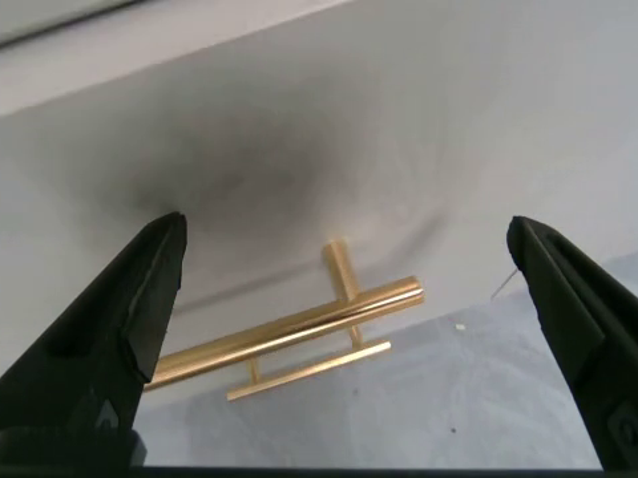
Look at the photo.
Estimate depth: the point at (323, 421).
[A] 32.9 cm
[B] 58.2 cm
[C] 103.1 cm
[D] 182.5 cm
[B] 58.2 cm
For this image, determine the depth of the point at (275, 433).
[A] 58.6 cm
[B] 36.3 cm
[A] 58.6 cm
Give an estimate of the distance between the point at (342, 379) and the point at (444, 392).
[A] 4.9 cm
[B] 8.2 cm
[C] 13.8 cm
[C] 13.8 cm
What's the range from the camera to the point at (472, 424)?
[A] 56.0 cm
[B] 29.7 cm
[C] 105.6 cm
[A] 56.0 cm
